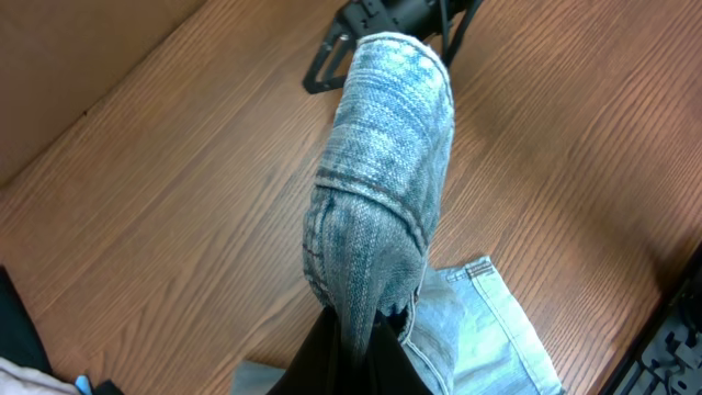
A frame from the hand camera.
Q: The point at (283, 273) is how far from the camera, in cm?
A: Roughly 45.4 cm
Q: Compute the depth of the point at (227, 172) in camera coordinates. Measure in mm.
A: Roughly 478 mm
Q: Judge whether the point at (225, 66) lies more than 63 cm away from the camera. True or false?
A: False
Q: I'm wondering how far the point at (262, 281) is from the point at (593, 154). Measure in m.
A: Roughly 0.477 m
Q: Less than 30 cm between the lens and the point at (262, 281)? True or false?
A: False
